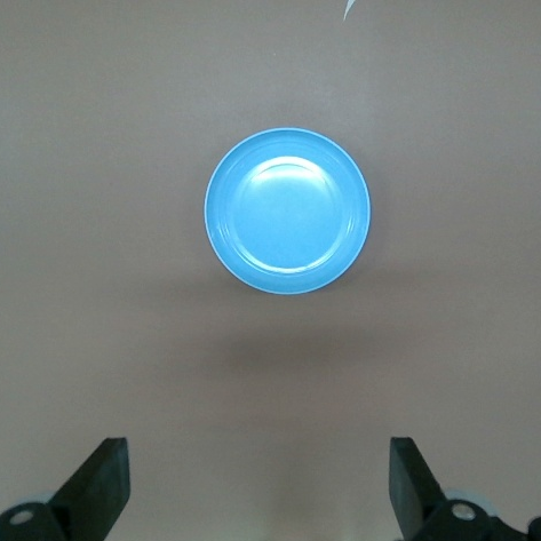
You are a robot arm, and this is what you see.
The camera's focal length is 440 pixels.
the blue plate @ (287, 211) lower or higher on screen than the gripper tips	higher
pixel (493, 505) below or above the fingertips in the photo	below
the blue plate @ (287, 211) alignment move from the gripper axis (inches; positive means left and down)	(-0.3, -4.4)
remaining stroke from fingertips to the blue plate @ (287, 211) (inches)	15.3
